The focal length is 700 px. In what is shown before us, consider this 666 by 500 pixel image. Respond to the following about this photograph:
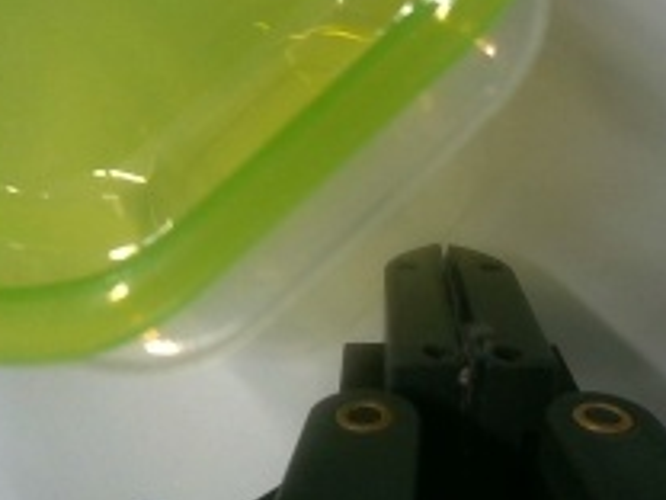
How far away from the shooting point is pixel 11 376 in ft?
0.475

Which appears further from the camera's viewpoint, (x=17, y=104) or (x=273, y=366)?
(x=17, y=104)

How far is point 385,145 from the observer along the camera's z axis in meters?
0.116

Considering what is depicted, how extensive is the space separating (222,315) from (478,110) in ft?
0.182

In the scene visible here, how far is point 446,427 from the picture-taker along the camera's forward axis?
3.00 inches

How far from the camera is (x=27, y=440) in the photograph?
0.138m

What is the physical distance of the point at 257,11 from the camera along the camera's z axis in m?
0.161

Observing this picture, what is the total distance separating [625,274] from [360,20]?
74 mm

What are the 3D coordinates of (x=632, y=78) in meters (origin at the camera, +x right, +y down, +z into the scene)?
(0.054, -0.031, 0.122)

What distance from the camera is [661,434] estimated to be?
0.066 meters

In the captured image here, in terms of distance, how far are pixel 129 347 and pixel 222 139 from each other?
1.81 inches

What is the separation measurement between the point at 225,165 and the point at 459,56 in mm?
50

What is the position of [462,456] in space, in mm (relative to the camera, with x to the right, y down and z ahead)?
(15, 23, 76)

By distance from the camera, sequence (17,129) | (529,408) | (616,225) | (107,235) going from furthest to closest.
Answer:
(17,129), (107,235), (616,225), (529,408)

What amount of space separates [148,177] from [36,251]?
0.094ft

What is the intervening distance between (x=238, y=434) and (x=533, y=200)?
0.217 feet

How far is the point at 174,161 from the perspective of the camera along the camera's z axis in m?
0.149

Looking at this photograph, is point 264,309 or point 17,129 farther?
point 17,129

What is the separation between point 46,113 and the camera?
0.570 ft

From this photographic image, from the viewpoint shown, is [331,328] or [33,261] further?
[33,261]

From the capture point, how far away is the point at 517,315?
83mm

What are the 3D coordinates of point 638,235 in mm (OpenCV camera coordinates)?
(50, -2, 111)

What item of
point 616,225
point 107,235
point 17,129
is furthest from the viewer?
point 17,129
